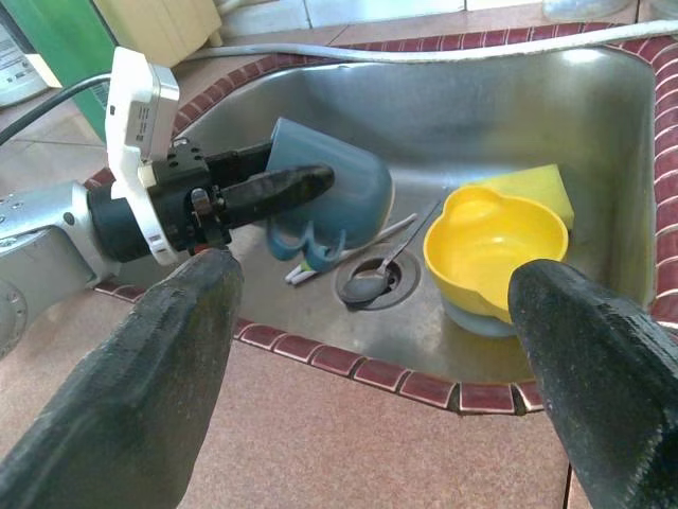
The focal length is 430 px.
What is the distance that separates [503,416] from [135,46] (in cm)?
47.0

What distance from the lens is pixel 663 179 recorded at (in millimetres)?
211

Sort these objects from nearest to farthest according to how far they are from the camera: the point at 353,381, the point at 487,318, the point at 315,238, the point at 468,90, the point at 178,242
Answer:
1. the point at 353,381
2. the point at 178,242
3. the point at 315,238
4. the point at 487,318
5. the point at 468,90

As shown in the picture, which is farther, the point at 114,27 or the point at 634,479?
the point at 114,27

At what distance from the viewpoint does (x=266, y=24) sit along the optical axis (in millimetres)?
548

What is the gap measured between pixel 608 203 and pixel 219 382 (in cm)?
37.7

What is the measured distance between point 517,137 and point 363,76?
0.537 ft

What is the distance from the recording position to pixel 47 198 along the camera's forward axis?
22.2 centimetres

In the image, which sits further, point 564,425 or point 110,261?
point 110,261

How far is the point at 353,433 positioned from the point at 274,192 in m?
0.14

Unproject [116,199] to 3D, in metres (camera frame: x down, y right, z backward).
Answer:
(-0.025, -0.119, -0.228)

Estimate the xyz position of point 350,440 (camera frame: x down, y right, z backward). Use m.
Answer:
(0.070, 0.004, -0.154)

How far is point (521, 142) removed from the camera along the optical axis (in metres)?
0.41

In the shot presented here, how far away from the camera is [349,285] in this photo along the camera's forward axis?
42.5 cm

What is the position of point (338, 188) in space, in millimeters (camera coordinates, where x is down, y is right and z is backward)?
(-38, 0, -277)

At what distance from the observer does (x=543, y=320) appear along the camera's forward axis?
8.6 cm

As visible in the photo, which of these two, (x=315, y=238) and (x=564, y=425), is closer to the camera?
(x=564, y=425)

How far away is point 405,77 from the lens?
1.371 feet

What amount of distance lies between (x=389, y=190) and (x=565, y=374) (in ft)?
0.75

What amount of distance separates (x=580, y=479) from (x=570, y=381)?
1.7 centimetres

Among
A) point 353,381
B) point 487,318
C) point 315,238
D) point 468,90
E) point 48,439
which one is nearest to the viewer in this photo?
point 48,439

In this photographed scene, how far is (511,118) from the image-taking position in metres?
0.40

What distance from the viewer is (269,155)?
27.6 centimetres
